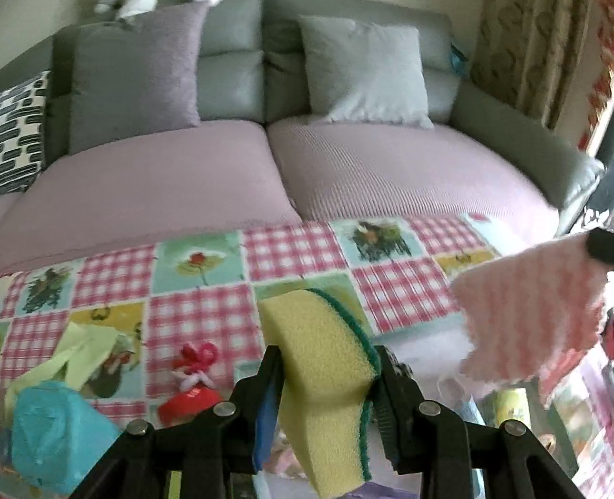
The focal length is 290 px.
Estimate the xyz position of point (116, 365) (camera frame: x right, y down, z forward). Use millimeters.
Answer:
(-198, 112, 236)

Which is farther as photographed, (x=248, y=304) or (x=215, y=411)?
(x=248, y=304)

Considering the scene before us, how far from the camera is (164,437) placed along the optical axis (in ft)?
0.210

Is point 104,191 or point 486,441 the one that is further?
point 104,191

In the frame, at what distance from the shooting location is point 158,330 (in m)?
0.273

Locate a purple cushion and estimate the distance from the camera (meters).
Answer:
[133,76], 0.556 meters

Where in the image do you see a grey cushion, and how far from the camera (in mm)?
(363,70), 709 mm

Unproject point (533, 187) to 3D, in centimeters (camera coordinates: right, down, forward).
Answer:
(65.1, -20.2, 65.1)

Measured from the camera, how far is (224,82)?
2.481 feet

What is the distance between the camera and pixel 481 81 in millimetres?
1149

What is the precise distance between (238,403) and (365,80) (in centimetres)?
84.4

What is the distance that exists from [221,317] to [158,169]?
0.395 meters

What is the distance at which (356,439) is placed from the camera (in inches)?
3.76

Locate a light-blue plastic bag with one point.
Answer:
(50, 433)

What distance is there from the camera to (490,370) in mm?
142

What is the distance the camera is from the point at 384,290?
334mm

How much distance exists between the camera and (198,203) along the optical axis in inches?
17.80

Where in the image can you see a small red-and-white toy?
(193,380)

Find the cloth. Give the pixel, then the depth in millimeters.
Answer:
[534, 313], 119 millimeters

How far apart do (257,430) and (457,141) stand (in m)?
0.944

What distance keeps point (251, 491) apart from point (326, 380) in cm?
17.4

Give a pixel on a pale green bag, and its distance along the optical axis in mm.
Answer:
(81, 352), 228 mm

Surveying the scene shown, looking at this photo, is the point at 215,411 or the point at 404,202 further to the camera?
the point at 404,202
